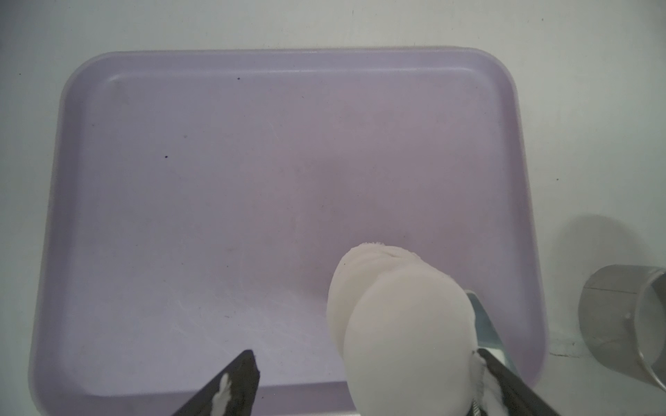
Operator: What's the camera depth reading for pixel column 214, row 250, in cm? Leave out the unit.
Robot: 16.5
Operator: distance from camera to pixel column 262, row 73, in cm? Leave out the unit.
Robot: 18.7
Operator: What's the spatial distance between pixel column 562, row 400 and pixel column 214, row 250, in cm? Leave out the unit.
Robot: 25.6
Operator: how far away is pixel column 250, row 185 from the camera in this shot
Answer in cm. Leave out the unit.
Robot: 17.3
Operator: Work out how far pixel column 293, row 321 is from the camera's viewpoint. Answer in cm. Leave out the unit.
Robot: 15.9
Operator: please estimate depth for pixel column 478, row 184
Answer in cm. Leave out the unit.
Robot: 17.7
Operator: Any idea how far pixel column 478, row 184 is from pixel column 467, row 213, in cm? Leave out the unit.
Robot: 2.4
